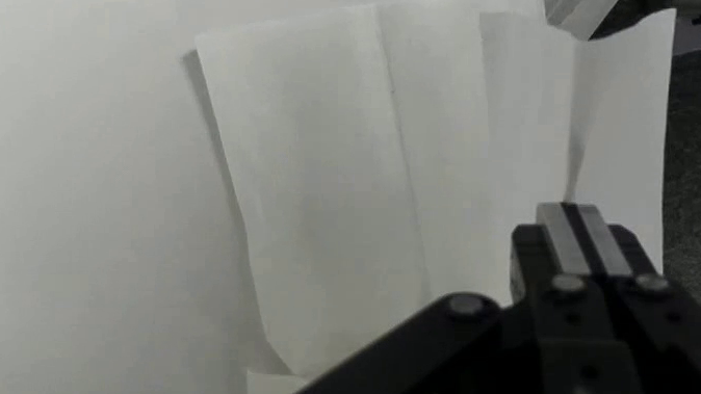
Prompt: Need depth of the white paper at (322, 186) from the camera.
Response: The camera is 33.8 cm from the white paper at (322, 186).

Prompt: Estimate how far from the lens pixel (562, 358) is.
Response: 9.7 cm from the camera.

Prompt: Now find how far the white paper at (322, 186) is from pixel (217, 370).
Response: They're about 11.8 cm apart.

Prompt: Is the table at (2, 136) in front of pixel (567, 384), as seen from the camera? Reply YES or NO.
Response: NO

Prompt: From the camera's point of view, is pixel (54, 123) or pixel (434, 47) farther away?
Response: That would be pixel (54, 123).

